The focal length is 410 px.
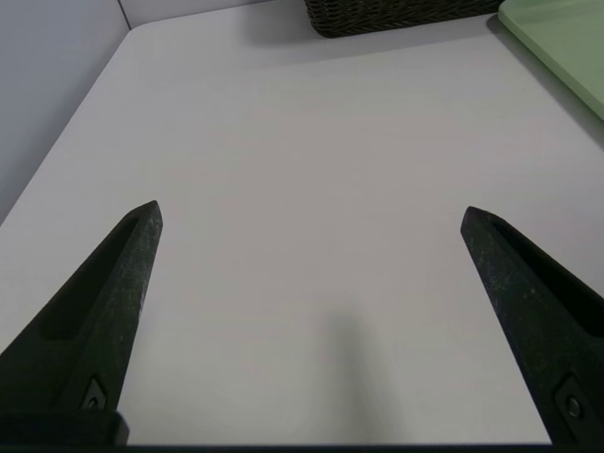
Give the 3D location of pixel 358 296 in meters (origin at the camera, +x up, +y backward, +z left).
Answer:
(-0.035, -0.205, -0.028)

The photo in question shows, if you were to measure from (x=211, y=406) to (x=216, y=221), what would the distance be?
117 millimetres

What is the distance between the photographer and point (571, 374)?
80mm

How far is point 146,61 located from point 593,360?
493 mm

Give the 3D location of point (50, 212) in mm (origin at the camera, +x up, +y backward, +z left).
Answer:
(10, -284, 183)

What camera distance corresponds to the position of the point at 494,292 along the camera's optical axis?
0.110 meters

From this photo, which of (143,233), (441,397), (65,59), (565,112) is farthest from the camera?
(65,59)

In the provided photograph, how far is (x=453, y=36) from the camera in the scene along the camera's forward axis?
1.295ft

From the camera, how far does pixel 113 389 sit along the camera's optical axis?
83 mm

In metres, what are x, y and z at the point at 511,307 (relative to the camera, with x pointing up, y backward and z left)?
(-0.020, -0.101, -0.051)

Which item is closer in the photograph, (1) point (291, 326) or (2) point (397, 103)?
(1) point (291, 326)

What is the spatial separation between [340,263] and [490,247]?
0.116 m

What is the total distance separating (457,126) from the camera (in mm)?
293

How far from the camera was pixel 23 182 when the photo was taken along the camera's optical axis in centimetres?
33.6

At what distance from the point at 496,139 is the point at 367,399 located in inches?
7.78

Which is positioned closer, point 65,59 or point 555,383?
point 555,383

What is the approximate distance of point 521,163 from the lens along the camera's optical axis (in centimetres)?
25.9

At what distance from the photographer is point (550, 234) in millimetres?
218

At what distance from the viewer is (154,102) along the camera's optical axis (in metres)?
0.382

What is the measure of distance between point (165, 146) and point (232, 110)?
0.219ft

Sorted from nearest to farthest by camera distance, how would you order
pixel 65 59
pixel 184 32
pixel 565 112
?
pixel 565 112 → pixel 65 59 → pixel 184 32

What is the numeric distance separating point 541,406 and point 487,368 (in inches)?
3.54

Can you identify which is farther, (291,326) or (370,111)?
(370,111)
